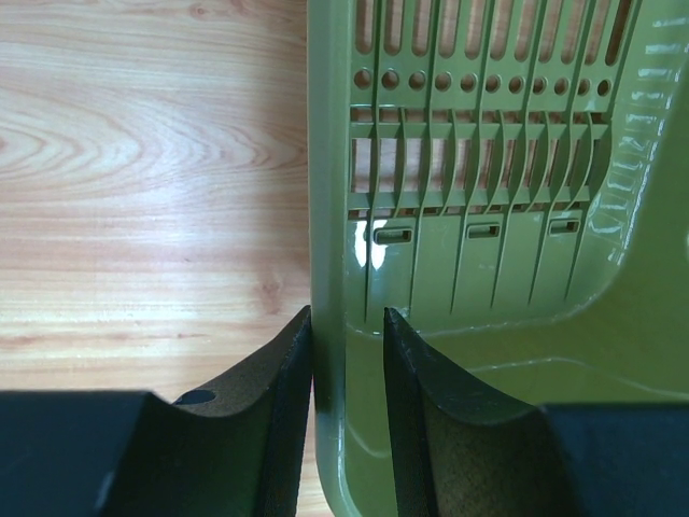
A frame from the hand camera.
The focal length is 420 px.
**Camera-to-point (x=545, y=235) range? No need to be exact.**
Close to 30 centimetres.

**What's the distance between point (x=545, y=235) and point (x=390, y=35)? No need to be exact.**
About 17 centimetres apart.

**Guess how far point (x=658, y=489) is from the lens. No need to be exact.**
That's 3 centimetres.

